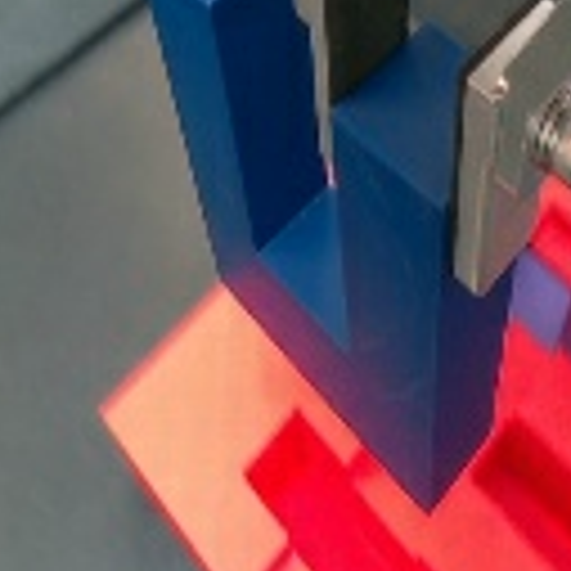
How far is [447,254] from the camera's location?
14.4cm

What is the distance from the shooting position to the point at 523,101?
0.11m

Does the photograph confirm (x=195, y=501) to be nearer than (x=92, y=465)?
Yes

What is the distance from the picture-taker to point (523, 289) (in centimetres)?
34.3

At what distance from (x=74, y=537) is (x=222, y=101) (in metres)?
0.23

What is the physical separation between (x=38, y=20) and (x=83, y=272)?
149 millimetres

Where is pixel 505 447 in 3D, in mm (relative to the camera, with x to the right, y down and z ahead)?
(106, 59, 325)

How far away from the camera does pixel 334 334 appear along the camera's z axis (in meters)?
0.21

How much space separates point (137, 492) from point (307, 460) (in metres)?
0.09

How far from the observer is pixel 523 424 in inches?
12.07

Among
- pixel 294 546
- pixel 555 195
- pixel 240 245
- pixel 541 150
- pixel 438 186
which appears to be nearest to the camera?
pixel 541 150

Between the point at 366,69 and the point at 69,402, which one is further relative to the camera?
the point at 69,402

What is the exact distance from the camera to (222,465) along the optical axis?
1.019 ft

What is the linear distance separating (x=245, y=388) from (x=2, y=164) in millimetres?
237

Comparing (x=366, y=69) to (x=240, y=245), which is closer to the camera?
(x=366, y=69)

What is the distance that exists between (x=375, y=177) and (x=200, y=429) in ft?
0.63

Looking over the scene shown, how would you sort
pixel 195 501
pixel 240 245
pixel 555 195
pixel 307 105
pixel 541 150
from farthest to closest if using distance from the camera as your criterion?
pixel 555 195
pixel 195 501
pixel 240 245
pixel 307 105
pixel 541 150

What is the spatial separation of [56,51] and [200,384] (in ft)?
0.84

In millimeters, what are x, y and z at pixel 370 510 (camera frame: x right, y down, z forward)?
(38, 75, 308)

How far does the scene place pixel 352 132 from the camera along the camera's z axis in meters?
0.15

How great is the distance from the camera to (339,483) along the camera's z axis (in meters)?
0.32

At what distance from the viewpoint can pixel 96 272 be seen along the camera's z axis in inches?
16.94

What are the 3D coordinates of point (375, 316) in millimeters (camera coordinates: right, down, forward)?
(23, 6, 178)
